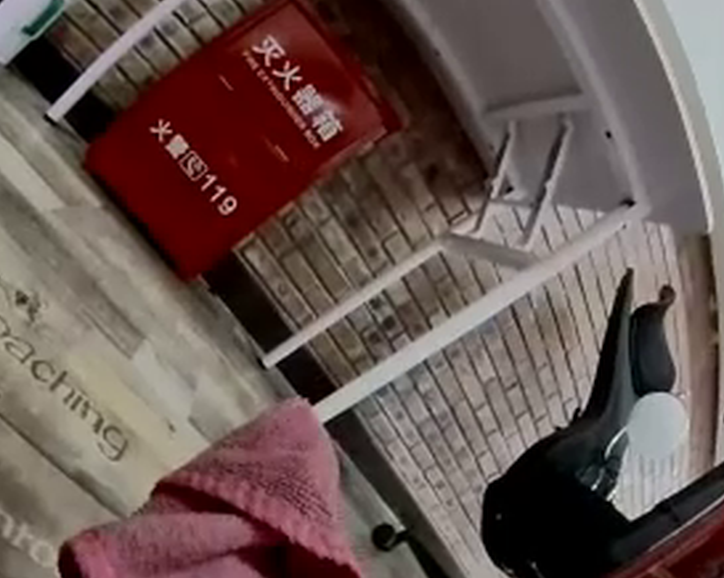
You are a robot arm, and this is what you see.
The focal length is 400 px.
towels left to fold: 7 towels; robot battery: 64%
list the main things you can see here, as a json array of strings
["red fire extinguisher box", "pink towel", "white table frame", "brick-patterned wall", "wood-look floor with lettering", "black object with a pale round part"]
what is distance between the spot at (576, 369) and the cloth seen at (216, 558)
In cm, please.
143.3 cm
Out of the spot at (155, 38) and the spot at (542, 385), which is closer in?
The spot at (155, 38)
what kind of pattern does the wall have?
the wall has a brick pattern in mixed brownish and greyish tones.
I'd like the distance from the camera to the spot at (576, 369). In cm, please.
128.8 cm
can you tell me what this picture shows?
it's a tilted view of a room with a red fire extinguisher box against a brick-patterned wall, white table legs, a pink towel in front and a black object off to the right.
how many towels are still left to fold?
there are 7 towels left to fold.
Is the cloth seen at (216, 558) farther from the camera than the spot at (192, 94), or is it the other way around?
The spot at (192, 94)
